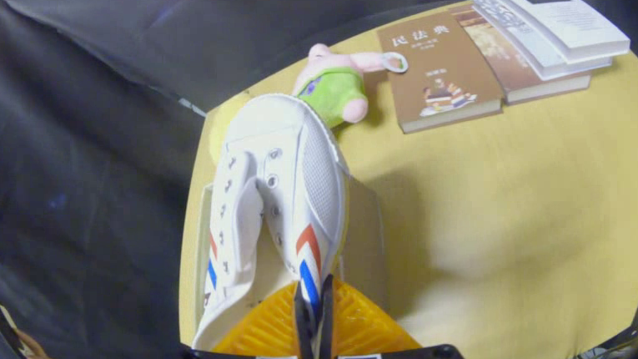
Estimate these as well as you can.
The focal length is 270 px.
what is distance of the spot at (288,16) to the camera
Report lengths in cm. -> 61.3
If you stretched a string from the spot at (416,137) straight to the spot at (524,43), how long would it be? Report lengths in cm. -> 25.5
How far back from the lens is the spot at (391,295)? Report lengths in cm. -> 34.2
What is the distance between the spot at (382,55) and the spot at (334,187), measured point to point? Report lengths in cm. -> 38.2
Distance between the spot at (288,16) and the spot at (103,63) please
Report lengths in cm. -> 63.7
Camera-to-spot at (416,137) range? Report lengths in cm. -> 40.2
